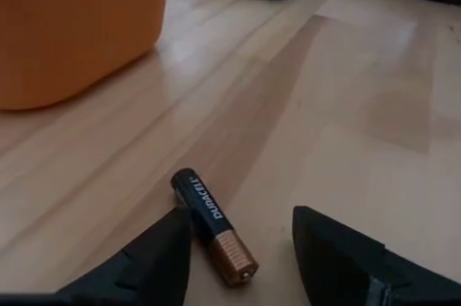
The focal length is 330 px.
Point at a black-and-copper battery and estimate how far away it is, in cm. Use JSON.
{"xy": [214, 227], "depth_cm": 9.9}
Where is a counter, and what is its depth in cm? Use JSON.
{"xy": [410, 131], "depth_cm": 15.5}
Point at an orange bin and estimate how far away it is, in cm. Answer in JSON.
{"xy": [19, 29], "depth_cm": 12.0}
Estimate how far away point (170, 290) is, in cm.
7.8
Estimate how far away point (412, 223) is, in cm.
11.6
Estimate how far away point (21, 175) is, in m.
0.12
